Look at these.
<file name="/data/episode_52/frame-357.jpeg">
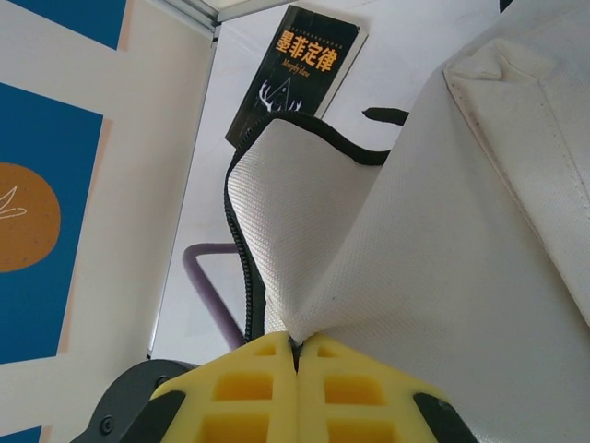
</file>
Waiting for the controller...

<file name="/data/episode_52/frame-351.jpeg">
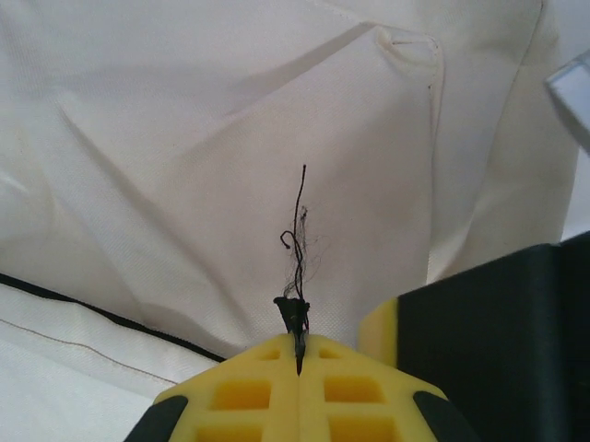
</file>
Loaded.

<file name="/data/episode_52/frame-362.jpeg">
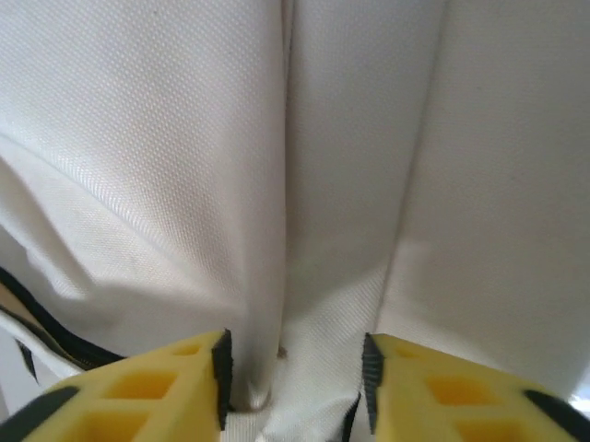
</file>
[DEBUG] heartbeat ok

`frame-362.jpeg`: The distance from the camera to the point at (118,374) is 6.9 centimeters.
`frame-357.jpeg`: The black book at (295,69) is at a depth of 47.3 centimeters.
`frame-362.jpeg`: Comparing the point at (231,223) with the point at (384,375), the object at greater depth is the point at (231,223).
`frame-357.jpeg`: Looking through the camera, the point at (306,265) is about 10.4 centimeters away.
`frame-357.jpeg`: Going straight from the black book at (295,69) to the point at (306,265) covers 42.5 centimeters.
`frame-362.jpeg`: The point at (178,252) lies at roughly 12.2 centimeters from the camera.
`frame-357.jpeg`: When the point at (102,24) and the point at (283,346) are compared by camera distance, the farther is the point at (102,24).
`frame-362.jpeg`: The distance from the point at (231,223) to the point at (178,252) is 2.2 centimeters.
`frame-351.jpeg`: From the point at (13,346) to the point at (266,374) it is 26.5 centimeters.
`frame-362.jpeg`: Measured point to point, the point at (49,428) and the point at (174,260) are 7.3 centimeters apart.
